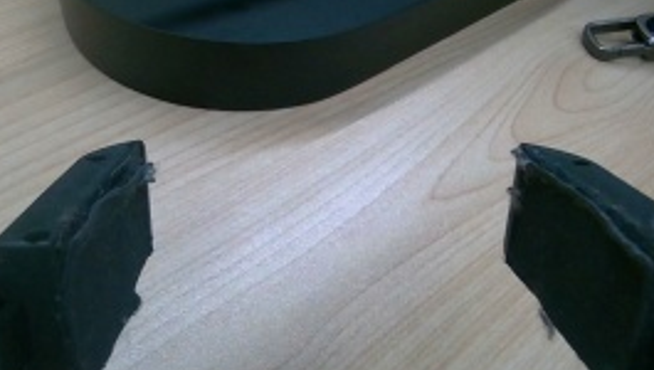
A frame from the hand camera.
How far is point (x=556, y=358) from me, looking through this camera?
~15.0 cm
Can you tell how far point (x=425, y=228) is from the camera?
~17.1 cm
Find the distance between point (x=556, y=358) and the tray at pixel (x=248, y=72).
~12.4 cm
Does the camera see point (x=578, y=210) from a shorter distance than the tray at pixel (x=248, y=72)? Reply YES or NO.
YES
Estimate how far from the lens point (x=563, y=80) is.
~22.9 cm
